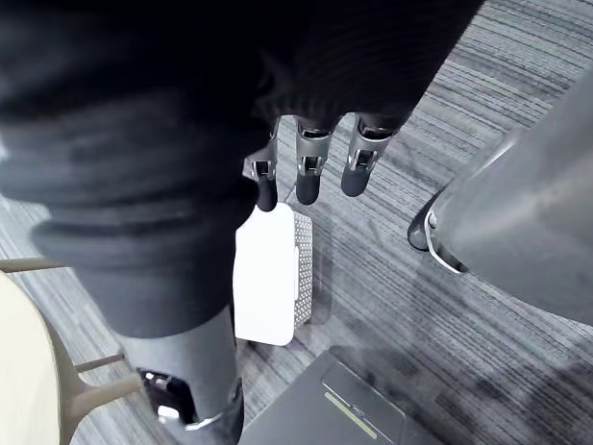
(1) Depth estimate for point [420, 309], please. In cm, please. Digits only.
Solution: 54.1
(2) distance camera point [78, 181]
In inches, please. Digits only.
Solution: 1.6
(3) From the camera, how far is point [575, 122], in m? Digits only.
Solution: 0.107
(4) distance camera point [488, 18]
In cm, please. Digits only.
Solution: 51.5
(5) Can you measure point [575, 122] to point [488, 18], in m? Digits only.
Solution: 0.563
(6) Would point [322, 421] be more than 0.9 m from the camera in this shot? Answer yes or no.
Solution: No.
